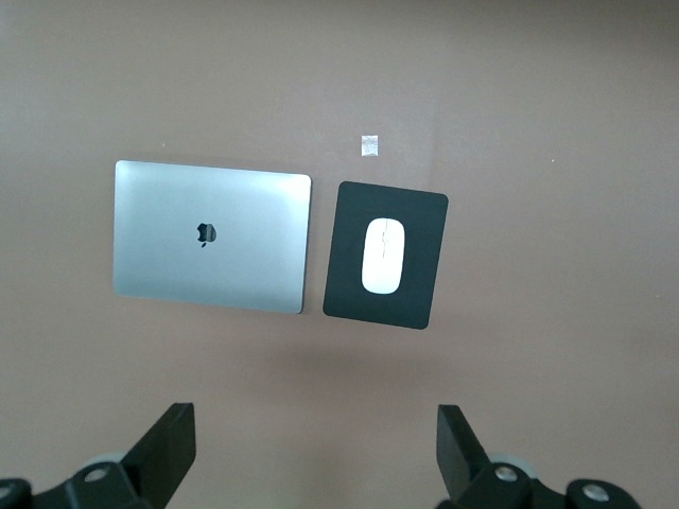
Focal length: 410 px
> A bar sliding in from the left side of the image would reach which one last, the silver laptop at (206, 235) or the small white scrap at (368, 142)?
The small white scrap.
> From the camera's view, does putting your hand on the left side of the white mouse at (385, 233) and pushing move the white mouse at (385, 233) toward the silver laptop at (206, 235)?
No.
